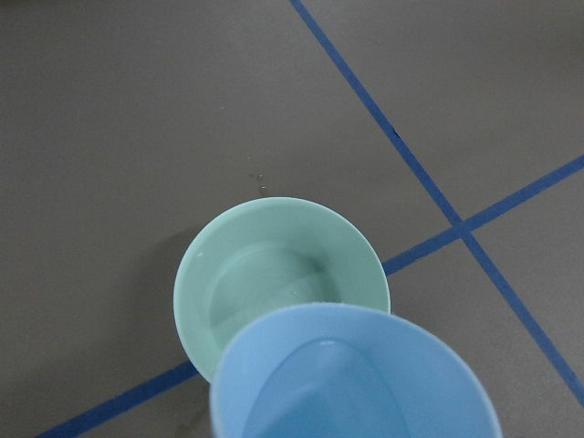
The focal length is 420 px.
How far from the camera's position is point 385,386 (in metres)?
0.166

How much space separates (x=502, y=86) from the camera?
1.282 ft

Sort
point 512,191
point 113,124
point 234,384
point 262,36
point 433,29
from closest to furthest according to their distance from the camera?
point 234,384
point 113,124
point 512,191
point 262,36
point 433,29

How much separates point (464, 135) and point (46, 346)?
0.345 meters

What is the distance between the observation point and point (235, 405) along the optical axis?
150 millimetres

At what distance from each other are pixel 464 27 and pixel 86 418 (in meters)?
0.457

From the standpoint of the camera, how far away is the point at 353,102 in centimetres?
35.9

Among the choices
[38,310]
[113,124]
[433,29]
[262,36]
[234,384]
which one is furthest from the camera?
[433,29]

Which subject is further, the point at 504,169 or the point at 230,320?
the point at 504,169

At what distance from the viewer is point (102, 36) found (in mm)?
356

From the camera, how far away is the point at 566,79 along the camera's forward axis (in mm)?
406

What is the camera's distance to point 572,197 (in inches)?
13.57

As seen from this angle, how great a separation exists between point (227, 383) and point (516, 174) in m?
0.305

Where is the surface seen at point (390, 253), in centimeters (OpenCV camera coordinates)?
(7.0, 2.6, 30.2)

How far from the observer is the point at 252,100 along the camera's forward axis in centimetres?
34.6

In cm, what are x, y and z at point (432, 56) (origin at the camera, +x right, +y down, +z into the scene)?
(13.2, -15.2, 39.7)

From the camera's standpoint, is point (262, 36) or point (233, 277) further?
point (262, 36)

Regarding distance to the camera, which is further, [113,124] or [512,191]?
[512,191]

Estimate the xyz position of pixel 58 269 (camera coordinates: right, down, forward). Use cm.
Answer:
(-14.8, 3.3, 26.8)

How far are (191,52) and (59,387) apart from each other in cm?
27.1

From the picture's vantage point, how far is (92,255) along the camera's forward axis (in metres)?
0.274

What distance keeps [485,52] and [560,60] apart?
3.14 inches
